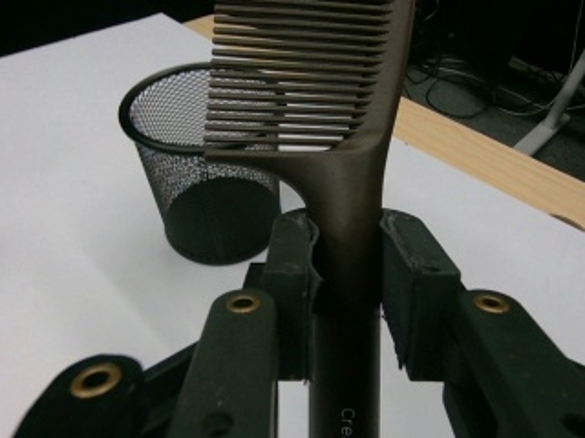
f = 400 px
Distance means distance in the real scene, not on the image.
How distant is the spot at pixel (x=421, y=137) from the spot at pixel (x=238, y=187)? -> About 9.5 inches, straight-line.
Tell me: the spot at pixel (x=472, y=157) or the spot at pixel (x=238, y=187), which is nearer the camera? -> The spot at pixel (x=238, y=187), by the look of it.
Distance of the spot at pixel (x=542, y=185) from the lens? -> Roughly 13.8 inches from the viewpoint.
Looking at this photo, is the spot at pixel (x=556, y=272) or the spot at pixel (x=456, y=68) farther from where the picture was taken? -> The more distant is the spot at pixel (x=456, y=68).
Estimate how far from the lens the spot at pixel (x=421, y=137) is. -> 15.5 inches, roughly.
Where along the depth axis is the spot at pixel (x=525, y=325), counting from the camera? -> That's 2.4 inches.
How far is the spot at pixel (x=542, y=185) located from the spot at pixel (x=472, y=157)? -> About 2.6 inches apart.
